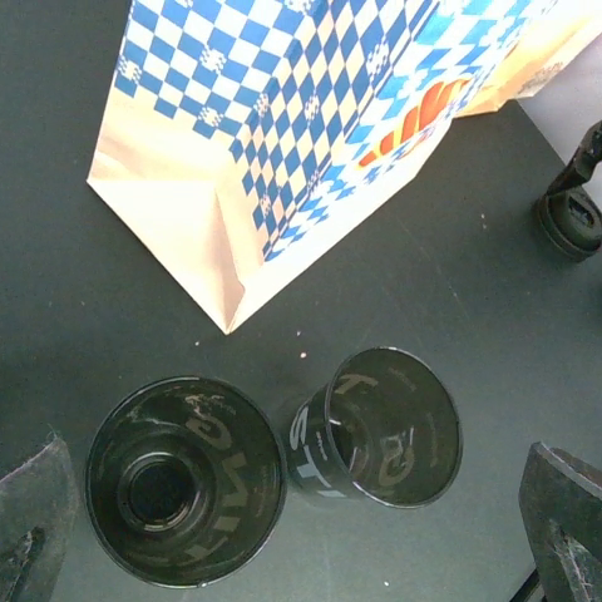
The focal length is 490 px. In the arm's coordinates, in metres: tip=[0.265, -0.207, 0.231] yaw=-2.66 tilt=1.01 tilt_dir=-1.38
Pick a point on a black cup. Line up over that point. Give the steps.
Black cup: at (375, 435)
Spot straight below the gripper: (139, 537)
Offset right in the image ≈ 0.145 m
Offset up in the image ≈ 0.068 m
Image right, in the arm's axes = (cos(yaw), sin(yaw)) = (cos(-2.66), sin(-2.66)) = (-0.886, -0.463)
Image up, in the arm's axes = (-sin(yaw), cos(yaw)) = (0.463, -0.886)
Move = offset right * image right + offset up * image up = 0.145 * (-0.886, -0.463) + 0.068 * (0.463, -0.886) = (-0.097, -0.127) m
Goal = tip + move = (0.265, -0.207) + (-0.097, -0.127) = (0.168, -0.334) m
Length of the move = sqrt((-0.097)^2 + (-0.127)^2) = 0.160 m
Lined up already (within 0.02 m)? 0.160 >= 0.02, so no
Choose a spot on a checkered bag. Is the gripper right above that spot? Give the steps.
Checkered bag: at (266, 122)
Spot straight below the gripper: (139, 537)
Offset right in the image ≈ 0.016 m
Offset up in the image ≈ 0.189 m
Image right, in the arm's axes = (cos(yaw), sin(yaw)) = (cos(-2.66), sin(-2.66)) = (-0.886, -0.463)
Image up, in the arm's axes = (-sin(yaw), cos(yaw)) = (0.463, -0.886)
Move = offset right * image right + offset up * image up = 0.016 * (-0.886, -0.463) + 0.189 * (0.463, -0.886) = (0.073, -0.175) m
Goal = tip + move = (0.265, -0.207) + (0.073, -0.175) = (0.338, -0.382) m
Length of the move = sqrt(0.073^2 + (-0.175)^2) = 0.190 m
Lined up (within 0.02 m)? 0.190 >= 0.02, so no
